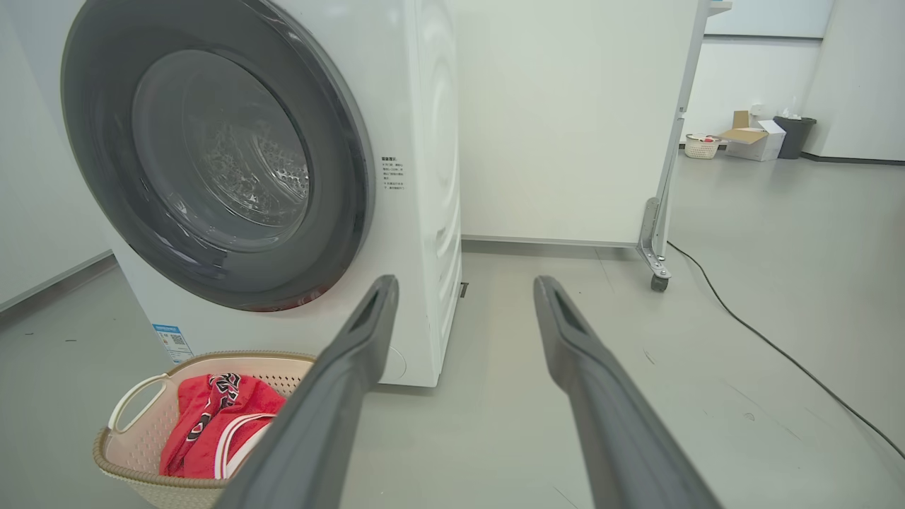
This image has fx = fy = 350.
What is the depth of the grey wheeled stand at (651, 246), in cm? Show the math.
Real size ≈ 27.8 cm
Opposite edges: (645, 207), (658, 291)
Apparent size = sqrt((658 - 645)^2 + (291 - 207)^2) = 85 px
Distance from the camera = focal length * real size / apparent size = 350 * 27.8 / 85 = 114.5 cm
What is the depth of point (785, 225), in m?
1.458
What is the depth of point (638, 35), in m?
0.849
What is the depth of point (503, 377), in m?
0.783
